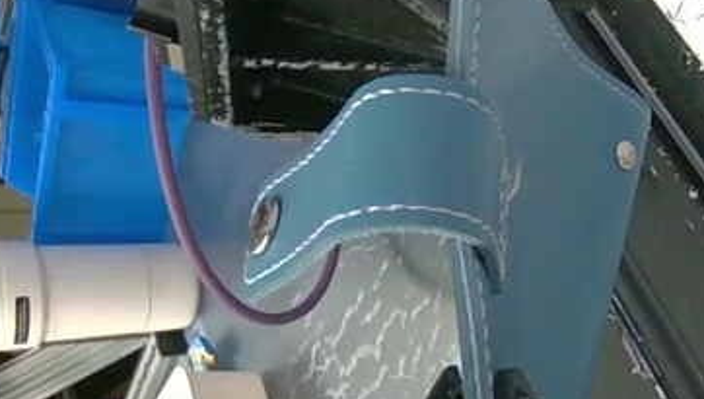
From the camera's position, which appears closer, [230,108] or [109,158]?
[230,108]

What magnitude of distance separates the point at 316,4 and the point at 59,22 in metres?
0.616

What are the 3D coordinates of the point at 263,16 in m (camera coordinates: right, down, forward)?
(-0.018, -0.039, 0.193)

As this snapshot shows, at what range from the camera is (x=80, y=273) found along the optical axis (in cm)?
71.3

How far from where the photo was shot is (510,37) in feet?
0.467

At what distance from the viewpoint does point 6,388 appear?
2.473m

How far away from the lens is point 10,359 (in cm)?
252.5

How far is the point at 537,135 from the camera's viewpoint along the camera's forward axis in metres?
0.155

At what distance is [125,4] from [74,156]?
18.1cm

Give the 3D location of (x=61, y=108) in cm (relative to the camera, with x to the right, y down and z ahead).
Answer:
(-21.9, -6.8, 69.9)

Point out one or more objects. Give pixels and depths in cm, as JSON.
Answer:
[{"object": "card holder", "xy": [537, 131], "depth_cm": 15.5}]

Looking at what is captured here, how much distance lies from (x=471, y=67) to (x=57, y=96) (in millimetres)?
612

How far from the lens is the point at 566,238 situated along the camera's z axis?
0.167m

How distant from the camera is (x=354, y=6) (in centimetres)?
18.8

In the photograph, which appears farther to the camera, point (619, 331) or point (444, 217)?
point (619, 331)

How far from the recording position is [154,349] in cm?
79.5

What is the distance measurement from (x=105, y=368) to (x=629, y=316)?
2851 millimetres

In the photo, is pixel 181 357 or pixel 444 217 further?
pixel 181 357
